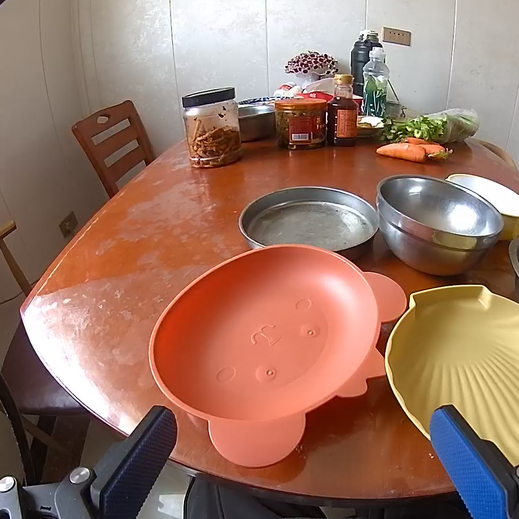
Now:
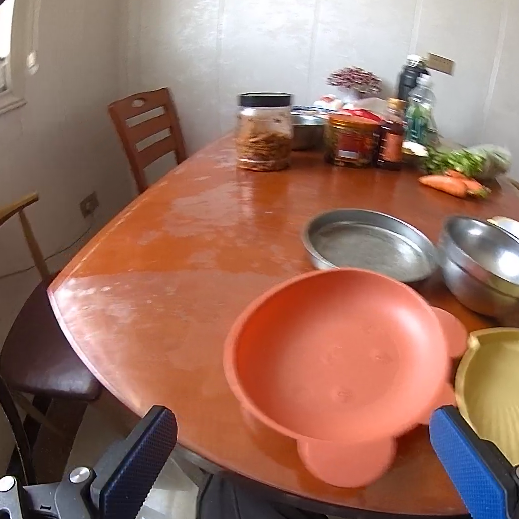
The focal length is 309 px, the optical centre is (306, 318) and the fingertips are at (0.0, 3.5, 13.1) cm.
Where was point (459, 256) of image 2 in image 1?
[395, 216]
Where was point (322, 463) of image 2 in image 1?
[228, 443]
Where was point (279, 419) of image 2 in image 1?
[195, 404]
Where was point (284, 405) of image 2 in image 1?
[206, 390]
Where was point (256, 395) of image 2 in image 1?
[173, 382]
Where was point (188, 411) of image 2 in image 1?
[128, 404]
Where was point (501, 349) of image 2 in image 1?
[454, 308]
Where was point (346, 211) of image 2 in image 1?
[287, 191]
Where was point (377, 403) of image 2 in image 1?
[302, 379]
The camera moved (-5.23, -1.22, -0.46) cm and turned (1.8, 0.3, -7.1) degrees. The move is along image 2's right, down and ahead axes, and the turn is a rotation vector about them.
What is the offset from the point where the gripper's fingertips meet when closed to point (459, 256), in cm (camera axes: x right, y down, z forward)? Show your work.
In image 1: (395, 216)
Lens distortion: too large to triangulate
Depth by eye ≈ 22.9 cm
Right of the camera ≈ 12.7 cm
Down from the camera ≈ -5.1 cm
Offset = (right, down, depth) - fingertips = (12.7, -5.1, 22.9) - (0.0, 3.5, 13.1) = (12.7, -8.6, 9.8) cm
Is that point where the fingertips would close? no
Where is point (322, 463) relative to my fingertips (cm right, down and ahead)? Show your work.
In image 1: (228, 443)
Lens distortion: too large to triangulate
Depth by eye ≈ 13.7 cm
Right of the camera ≈ 0.8 cm
Down from the camera ≈ 7.0 cm
Offset = (right, down, depth) - fingertips = (0.8, 7.0, 13.7) - (0.0, 3.5, 13.1) = (0.8, 3.5, 0.6) cm
Is that point where the fingertips would close? no
